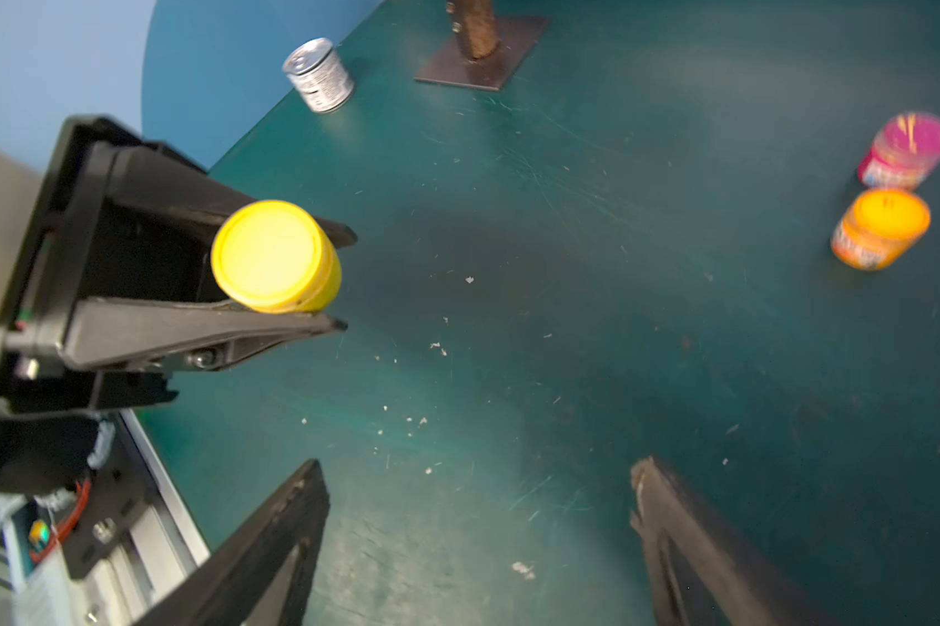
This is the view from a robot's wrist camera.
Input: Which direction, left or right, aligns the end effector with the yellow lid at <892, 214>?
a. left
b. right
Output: b
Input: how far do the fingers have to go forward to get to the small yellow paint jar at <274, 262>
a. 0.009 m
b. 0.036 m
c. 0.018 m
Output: b
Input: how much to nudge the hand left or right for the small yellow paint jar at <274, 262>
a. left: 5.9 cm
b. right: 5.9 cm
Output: a
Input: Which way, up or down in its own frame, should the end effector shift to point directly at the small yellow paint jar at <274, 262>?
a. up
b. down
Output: a
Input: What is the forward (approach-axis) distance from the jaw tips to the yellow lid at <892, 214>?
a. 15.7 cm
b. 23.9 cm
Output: a
